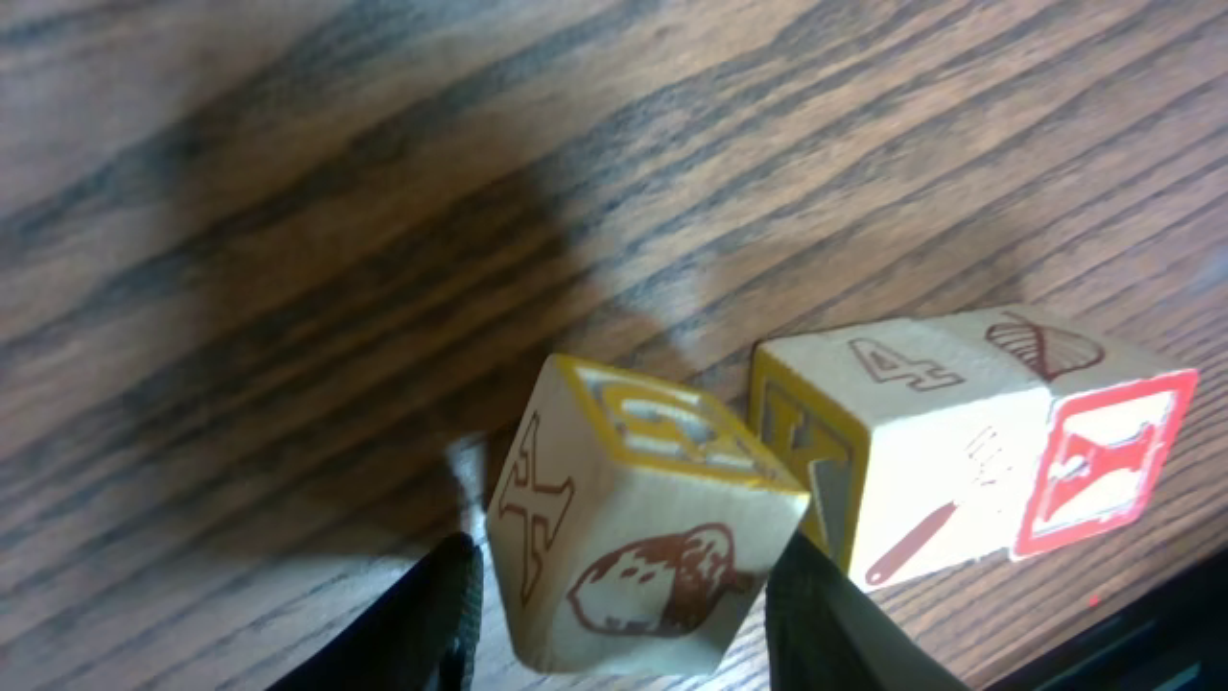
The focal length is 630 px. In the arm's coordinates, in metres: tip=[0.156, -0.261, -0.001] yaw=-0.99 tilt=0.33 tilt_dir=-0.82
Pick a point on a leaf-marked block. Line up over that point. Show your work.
Leaf-marked block: pixel (645, 511)
Spot straight below the gripper: (610, 567)
Error right in the image: about -0.002 m
Error up in the image: about 0.024 m
Image right, in the arm's axes = (cos(yaw), sin(yaw)) = (cos(-0.99), sin(-0.99)) = (0.549, -0.836)
Image up, in the arm's axes = (-sin(yaw), cos(yaw)) = (0.836, 0.549)
Move = error right * image right + error up * image up = -0.002 * (0.549, -0.836) + 0.024 * (0.836, 0.549) = (0.019, 0.015) m
New position = tip + move = (0.156, -0.261) + (0.019, 0.015) = (0.175, -0.246) m
Length of the move = sqrt(0.019^2 + 0.015^2) = 0.024 m
Lined up to begin with (within 0.02 m)? 0.024 >= 0.02, so no
